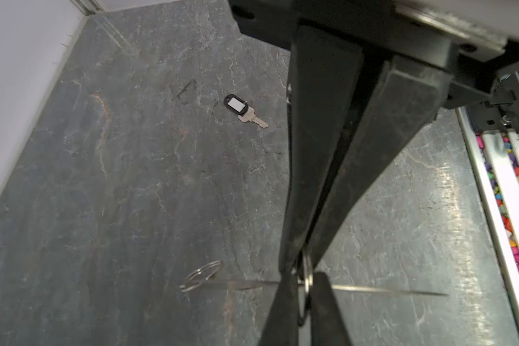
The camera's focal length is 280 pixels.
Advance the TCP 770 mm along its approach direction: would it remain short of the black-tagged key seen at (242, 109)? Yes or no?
no

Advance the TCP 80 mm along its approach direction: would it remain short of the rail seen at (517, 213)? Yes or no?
yes

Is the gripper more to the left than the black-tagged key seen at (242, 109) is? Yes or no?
no

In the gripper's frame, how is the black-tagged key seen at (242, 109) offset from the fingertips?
88 mm to the left, 80 mm down, 346 mm forward

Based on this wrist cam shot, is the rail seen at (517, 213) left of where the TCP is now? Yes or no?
no

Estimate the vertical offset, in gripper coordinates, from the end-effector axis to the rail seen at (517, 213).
131 mm down

